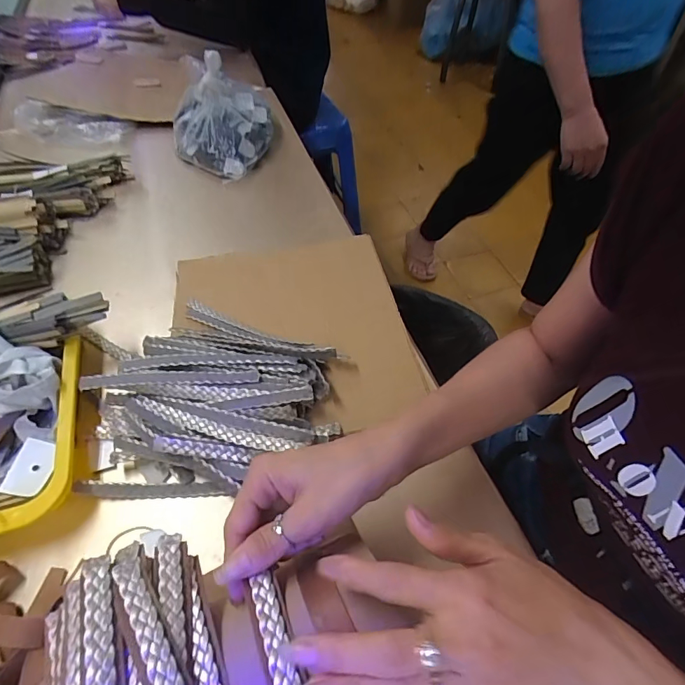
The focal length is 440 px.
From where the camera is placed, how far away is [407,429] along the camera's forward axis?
299 mm

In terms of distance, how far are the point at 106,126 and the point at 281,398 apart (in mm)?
674

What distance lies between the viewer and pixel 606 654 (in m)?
0.21

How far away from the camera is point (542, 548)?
0.41m

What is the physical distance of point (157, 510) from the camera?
0.39 m

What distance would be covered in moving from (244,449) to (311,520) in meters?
0.15

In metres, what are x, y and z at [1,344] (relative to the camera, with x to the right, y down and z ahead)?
(-0.324, 0.002, 0.416)

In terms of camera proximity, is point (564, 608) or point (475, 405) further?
point (475, 405)

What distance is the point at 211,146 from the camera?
676 millimetres

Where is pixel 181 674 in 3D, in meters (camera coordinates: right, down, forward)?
(-0.080, 0.165, 0.217)

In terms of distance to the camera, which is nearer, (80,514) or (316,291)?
(80,514)

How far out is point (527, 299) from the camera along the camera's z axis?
4.396ft

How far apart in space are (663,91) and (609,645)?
987 mm

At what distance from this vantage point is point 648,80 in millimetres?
806

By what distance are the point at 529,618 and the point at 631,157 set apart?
95.1 cm

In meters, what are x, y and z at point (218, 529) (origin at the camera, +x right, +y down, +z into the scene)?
(-0.107, 0.161, 0.377)

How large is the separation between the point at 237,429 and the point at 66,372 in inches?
7.25

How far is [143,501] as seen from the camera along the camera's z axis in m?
0.39

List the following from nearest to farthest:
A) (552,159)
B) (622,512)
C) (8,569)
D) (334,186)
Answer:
1. (622,512)
2. (8,569)
3. (552,159)
4. (334,186)

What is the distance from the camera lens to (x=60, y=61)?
0.95 meters

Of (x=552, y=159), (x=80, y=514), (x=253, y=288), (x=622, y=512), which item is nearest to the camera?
(x=622, y=512)

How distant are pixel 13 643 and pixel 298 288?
0.47 m

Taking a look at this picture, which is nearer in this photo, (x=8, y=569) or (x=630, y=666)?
(x=630, y=666)
